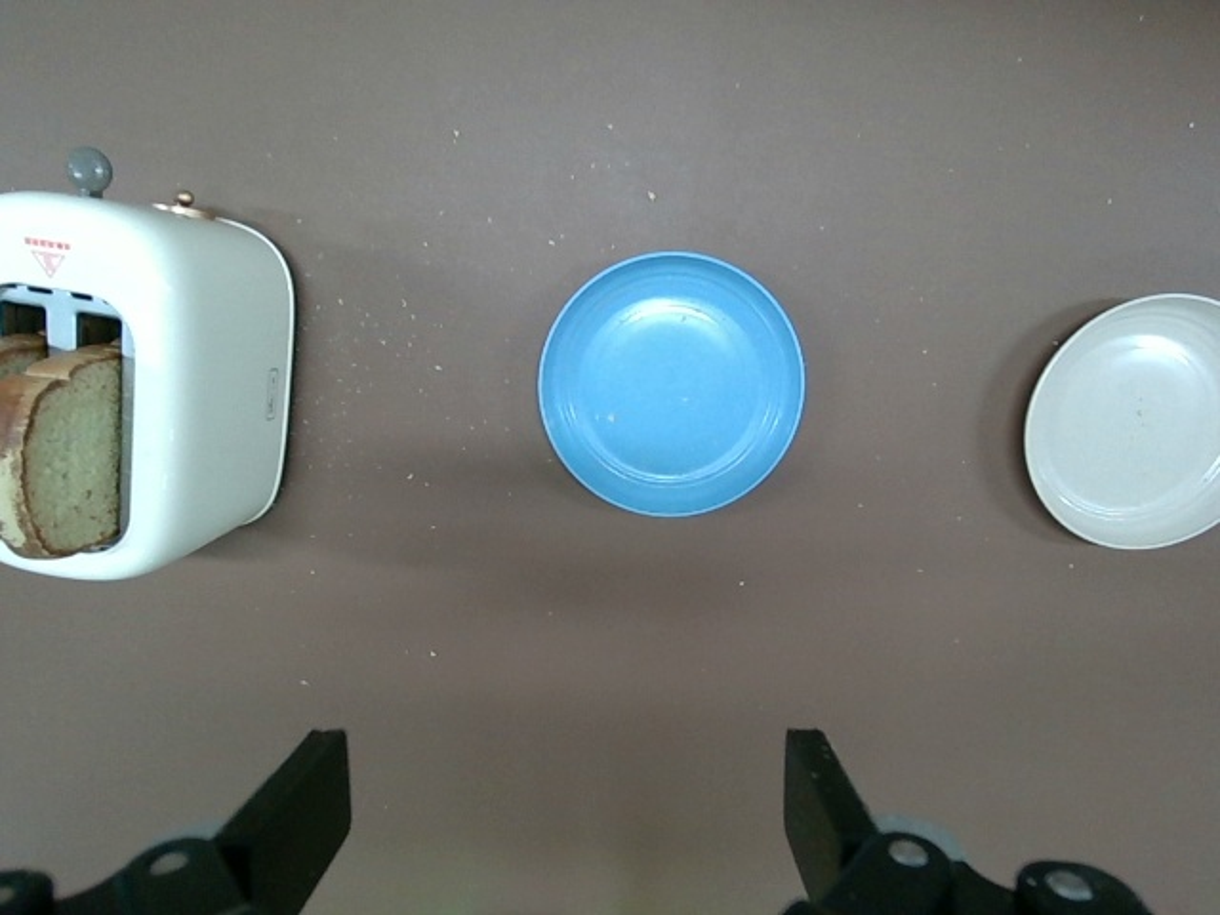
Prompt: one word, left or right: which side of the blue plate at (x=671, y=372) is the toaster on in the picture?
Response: left

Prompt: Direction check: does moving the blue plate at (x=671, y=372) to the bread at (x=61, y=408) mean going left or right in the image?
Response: left

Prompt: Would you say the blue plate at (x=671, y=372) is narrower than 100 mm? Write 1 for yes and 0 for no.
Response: 0

